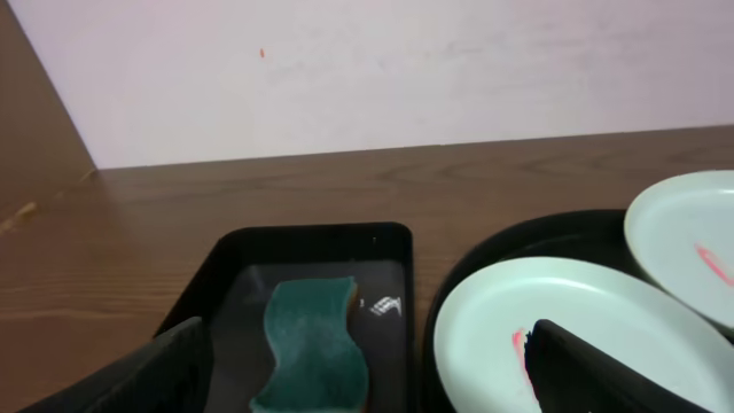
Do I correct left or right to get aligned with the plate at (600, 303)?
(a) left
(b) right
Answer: b
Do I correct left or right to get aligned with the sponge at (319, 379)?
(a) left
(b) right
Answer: a
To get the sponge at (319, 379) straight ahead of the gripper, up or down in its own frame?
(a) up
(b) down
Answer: b
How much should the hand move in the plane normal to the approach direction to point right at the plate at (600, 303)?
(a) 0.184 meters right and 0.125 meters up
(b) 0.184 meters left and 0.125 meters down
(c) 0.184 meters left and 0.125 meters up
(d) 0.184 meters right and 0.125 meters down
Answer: d
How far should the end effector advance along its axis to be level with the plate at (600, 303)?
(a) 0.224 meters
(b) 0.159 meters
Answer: b
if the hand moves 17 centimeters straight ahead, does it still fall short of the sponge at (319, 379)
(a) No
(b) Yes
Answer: a
